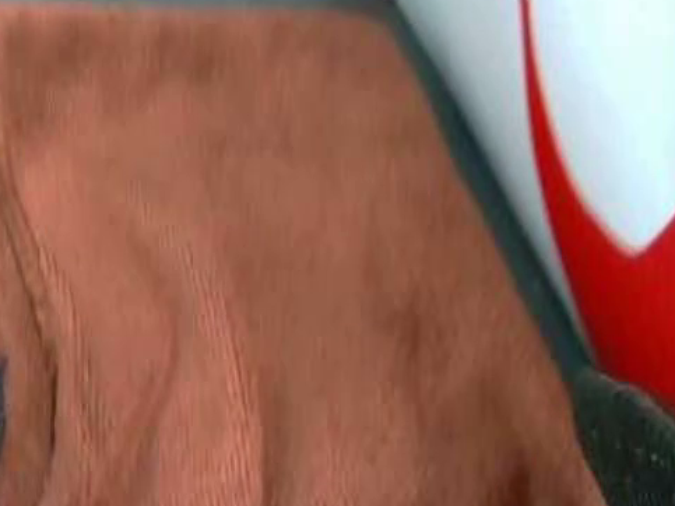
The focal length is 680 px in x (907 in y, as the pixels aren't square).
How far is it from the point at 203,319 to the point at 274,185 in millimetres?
42

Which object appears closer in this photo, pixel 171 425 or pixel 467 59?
pixel 171 425

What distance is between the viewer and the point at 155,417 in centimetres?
13.5

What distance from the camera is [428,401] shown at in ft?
0.486

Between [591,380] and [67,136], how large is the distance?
13.6 cm

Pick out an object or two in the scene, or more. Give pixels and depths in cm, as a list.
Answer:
- towel (227, 404): 14.0 cm

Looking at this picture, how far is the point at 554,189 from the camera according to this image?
0.173 meters

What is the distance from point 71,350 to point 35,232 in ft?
0.101

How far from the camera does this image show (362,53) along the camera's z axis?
223mm

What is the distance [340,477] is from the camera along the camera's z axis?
0.441 feet

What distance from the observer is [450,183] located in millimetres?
192

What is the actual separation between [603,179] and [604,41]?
21mm

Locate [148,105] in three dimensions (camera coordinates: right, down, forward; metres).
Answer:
(-0.054, -0.031, 0.193)

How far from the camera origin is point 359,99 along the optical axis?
210mm

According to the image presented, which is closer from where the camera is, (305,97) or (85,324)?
(85,324)

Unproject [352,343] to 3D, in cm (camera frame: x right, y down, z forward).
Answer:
(0.3, 1.6, 15.6)

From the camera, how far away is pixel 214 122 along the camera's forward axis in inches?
7.63
